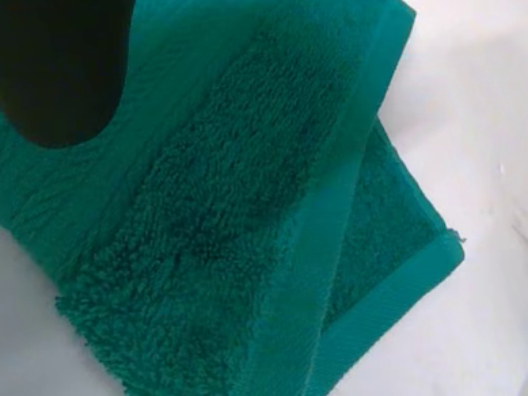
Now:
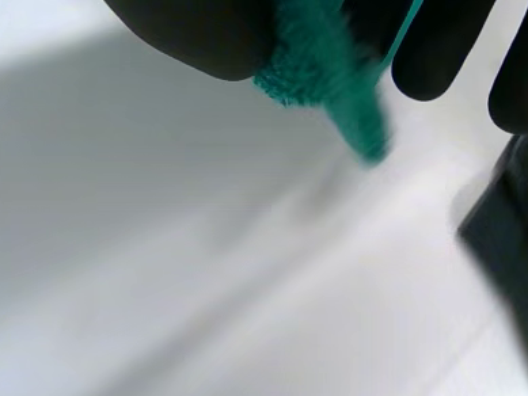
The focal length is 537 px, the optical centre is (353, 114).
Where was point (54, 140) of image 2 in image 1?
out of view
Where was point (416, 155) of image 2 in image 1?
[464, 362]
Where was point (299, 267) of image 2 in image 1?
out of view
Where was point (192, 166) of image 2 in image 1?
out of view
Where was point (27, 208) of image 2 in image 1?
out of view
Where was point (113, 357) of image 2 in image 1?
out of view
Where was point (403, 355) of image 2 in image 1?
out of view
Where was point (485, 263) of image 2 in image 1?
out of view
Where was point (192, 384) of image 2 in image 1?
out of view
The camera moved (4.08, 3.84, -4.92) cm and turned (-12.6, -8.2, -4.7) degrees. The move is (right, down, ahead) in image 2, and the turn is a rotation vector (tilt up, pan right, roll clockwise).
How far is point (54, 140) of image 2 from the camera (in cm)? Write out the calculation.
Same point in image 1: out of view, so can't triangulate
Depth by eye ~ 19.9 cm
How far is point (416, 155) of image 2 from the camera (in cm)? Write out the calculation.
Same point in image 1: (464, 362)
Lens distortion: small
With the camera's turn undone = (464, 362) rotated by (12.6, 8.2, 4.7) degrees = (520, 247)
Disparity in x = 520 - 416 = 104 px
Pixels from centre = 520 - 353 = 167 px
Depth = (focal length * move right - pixels from centre * move ahead) / disparity = (537 * 4.08 - 167 * (-4.92)) / 104 = (2190.96 - (-821.64)) / 104 = 3012.6 / 104 = 29.0 cm
